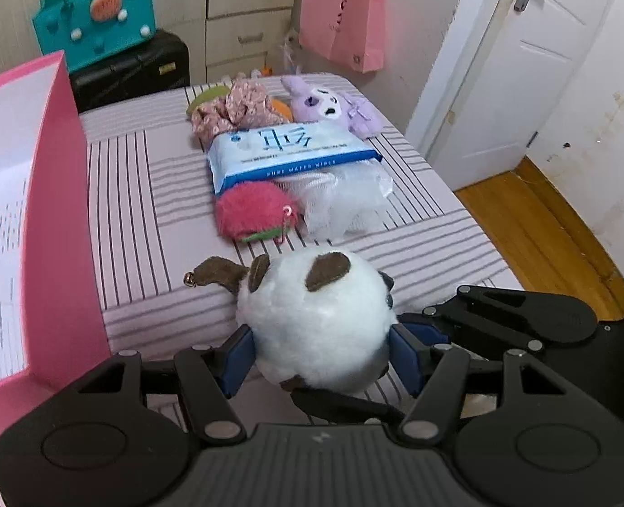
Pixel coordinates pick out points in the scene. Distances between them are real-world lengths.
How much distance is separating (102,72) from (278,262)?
31.35 inches

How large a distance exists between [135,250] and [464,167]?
1221 millimetres

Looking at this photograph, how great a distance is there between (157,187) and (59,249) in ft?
0.411

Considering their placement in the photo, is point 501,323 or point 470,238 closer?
point 501,323

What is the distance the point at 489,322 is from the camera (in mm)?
153

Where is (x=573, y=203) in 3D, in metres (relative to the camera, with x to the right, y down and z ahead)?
(1.286, -0.246, 1.290)

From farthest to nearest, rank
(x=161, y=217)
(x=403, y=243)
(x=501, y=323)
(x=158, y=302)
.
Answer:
1. (x=403, y=243)
2. (x=161, y=217)
3. (x=158, y=302)
4. (x=501, y=323)

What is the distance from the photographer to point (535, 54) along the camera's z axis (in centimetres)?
77.0

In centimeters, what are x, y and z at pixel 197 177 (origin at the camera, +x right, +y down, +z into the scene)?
(-10.1, -6.7, 28.2)

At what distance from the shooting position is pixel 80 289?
0.580ft

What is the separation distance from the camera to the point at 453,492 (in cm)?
4.0

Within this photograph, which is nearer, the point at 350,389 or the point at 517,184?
the point at 350,389

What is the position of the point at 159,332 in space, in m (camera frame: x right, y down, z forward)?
(-0.101, 0.052, 0.203)

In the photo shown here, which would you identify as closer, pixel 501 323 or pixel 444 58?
pixel 501 323

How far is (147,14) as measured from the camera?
603 millimetres

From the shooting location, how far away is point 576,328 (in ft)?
0.420

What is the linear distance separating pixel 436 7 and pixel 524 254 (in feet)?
3.365

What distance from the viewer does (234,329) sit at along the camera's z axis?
0.215 meters

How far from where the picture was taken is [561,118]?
1.175 meters

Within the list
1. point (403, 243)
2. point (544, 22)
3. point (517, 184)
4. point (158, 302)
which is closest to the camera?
point (158, 302)

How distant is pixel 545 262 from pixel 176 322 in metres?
1.482

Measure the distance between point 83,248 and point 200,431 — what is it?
0.703ft

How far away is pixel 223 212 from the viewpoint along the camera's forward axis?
225mm
